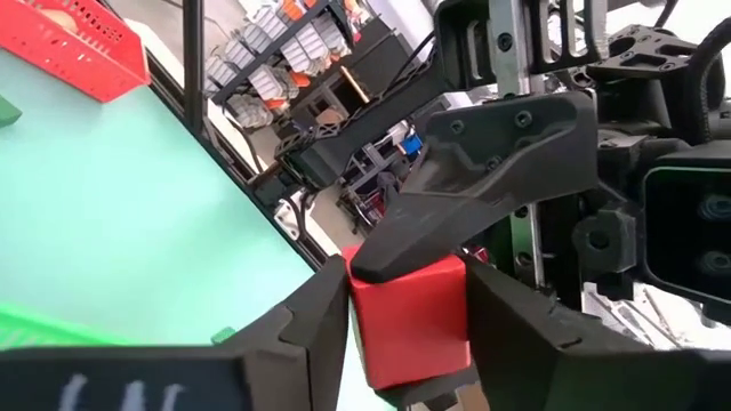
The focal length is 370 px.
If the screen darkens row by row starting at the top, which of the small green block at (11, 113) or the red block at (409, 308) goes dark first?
The small green block.
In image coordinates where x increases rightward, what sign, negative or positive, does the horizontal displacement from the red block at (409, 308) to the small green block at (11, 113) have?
Negative.
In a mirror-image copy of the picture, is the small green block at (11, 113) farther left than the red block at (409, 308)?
No.
